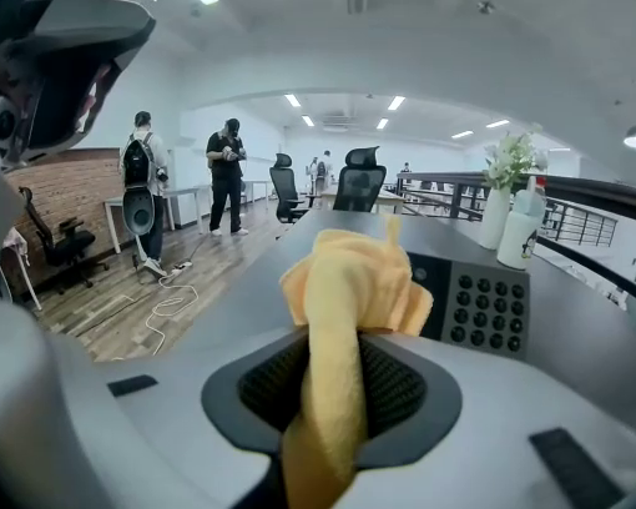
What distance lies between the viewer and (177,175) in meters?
2.867

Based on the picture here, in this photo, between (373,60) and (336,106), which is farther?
(336,106)

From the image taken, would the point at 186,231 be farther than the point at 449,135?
No

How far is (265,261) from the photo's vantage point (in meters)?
0.365

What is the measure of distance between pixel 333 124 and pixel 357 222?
17.762 feet

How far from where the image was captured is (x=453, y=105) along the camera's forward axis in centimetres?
187.3

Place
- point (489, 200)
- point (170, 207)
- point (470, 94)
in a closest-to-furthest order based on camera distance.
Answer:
point (489, 200), point (470, 94), point (170, 207)

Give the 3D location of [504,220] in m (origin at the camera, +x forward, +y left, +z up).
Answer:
(0.368, -0.508, 0.081)

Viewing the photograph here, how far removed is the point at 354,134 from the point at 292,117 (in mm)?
1934

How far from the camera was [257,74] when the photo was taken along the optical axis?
6.528ft

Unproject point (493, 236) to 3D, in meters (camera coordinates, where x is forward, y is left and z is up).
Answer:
(0.402, -0.492, 0.039)

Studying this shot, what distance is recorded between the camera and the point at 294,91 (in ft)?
6.975

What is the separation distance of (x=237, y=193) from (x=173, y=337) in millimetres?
2388

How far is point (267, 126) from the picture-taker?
4961 millimetres

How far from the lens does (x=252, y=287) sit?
28.4cm

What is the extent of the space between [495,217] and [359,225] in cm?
43.2

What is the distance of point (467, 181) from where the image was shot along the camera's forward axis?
861 mm

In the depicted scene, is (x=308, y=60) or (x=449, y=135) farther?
(x=449, y=135)

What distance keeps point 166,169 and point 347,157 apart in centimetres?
331.6

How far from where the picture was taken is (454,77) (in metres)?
1.553

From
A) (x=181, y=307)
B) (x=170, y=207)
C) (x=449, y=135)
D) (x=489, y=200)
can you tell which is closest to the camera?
(x=489, y=200)

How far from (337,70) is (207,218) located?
12.263 ft

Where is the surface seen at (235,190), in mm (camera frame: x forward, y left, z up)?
(2807, 1347, 1002)
